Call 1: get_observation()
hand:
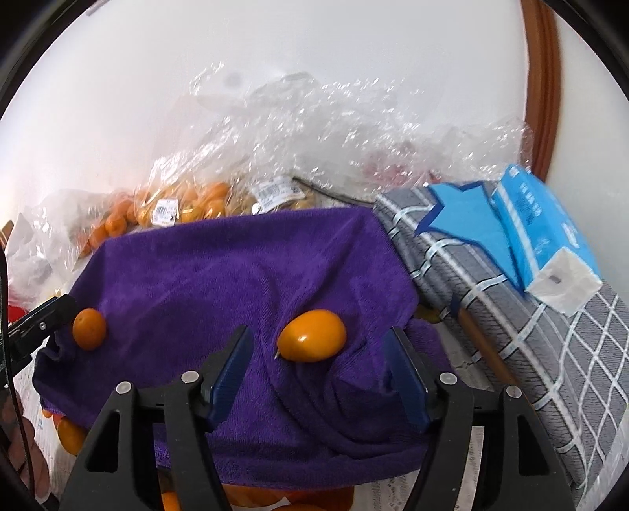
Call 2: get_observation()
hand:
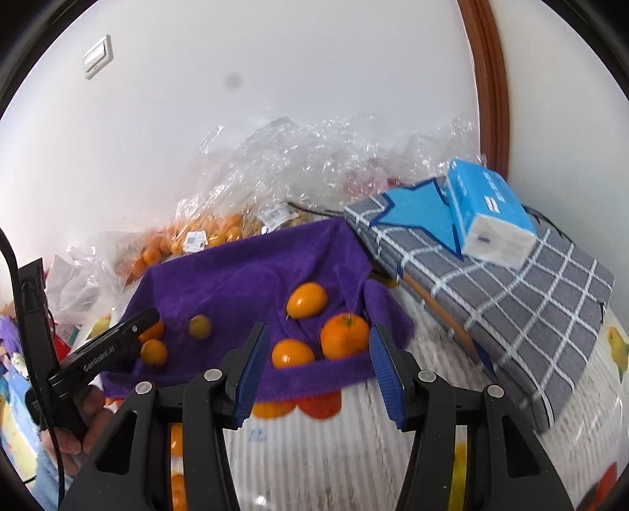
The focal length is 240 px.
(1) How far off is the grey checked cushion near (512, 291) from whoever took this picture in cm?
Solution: 18.8
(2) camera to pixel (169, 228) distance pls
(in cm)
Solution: 43.0
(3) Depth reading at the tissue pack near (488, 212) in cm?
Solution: 19.1
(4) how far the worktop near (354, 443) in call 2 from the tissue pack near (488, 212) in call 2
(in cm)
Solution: 23.7
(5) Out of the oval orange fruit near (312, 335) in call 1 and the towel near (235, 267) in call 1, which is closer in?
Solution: oval orange fruit
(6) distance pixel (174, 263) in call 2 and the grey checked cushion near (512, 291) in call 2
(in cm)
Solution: 44.6
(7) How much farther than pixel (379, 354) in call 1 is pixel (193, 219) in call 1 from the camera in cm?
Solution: 12.4
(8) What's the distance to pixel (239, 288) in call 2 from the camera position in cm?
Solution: 29.8
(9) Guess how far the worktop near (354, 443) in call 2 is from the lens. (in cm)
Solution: 14.6
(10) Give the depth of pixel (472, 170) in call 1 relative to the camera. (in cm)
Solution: 28.3
